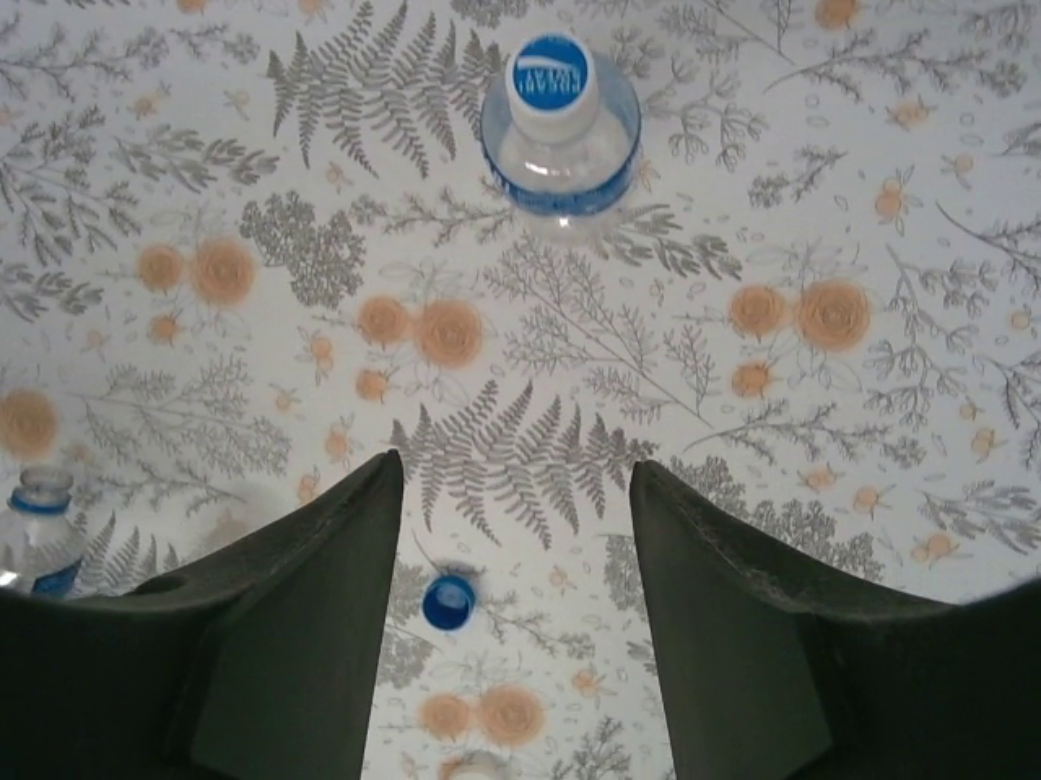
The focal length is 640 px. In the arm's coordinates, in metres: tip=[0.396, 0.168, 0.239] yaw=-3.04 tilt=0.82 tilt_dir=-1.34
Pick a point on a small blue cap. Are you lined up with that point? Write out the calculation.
Small blue cap: at (449, 600)
Where the gripper would land if it went straight down: (573, 399)
Offset right in the picture ~ -0.075 m
Offset up in the picture ~ -0.124 m
Picture right, in the arm's axes = (cos(yaw), sin(yaw)) = (cos(-3.04), sin(-3.04)) = (-0.995, -0.101)
Picture up, in the arm's axes = (-sin(yaw), cos(yaw)) = (0.101, -0.995)
Move = offset right * picture right + offset up * picture up = -0.075 * (-0.995, -0.101) + (-0.124) * (0.101, -0.995) = (0.062, 0.131) m
New position = tip + move = (0.396, 0.168) + (0.062, 0.131) = (0.458, 0.299) m
Length of the move = sqrt(0.062**2 + 0.131**2) = 0.145 m
Lined up (within 0.02 m)? 0.145 >= 0.02, so no
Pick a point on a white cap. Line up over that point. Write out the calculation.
White cap: at (550, 77)
Where the gripper would land if it went straight down: (573, 399)
Offset right in the picture ~ 0.001 m
Offset up in the picture ~ 0.117 m
Picture right, in the arm's axes = (cos(yaw), sin(yaw)) = (cos(-3.04), sin(-3.04)) = (-0.995, -0.101)
Picture up, in the arm's axes = (-sin(yaw), cos(yaw)) = (0.101, -0.995)
Move = offset right * picture right + offset up * picture up = 0.001 * (-0.995, -0.101) + 0.117 * (0.101, -0.995) = (0.011, -0.117) m
New position = tip + move = (0.396, 0.168) + (0.011, -0.117) = (0.407, 0.051) m
Length of the move = sqrt(0.011**2 + (-0.117)**2) = 0.118 m
Lined up to begin with (within 0.02 m)? 0.118 >= 0.02, so no
